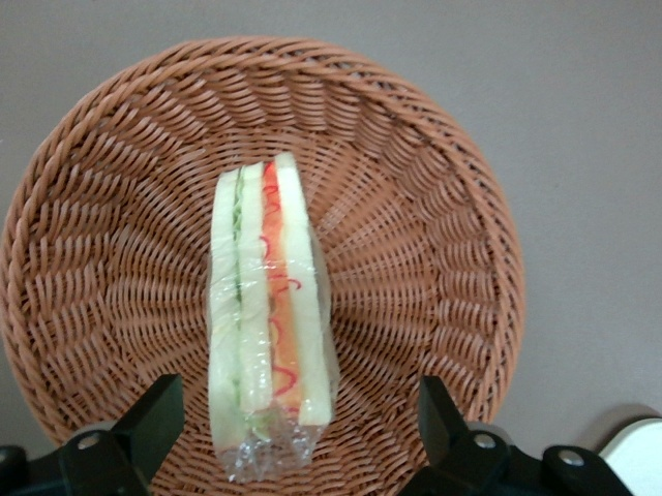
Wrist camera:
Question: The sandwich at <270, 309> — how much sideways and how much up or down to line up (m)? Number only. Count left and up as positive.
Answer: [0.015, 0.026]

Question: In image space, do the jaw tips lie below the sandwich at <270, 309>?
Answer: yes

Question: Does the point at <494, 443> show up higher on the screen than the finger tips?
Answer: no

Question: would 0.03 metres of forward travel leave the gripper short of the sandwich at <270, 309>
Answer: no

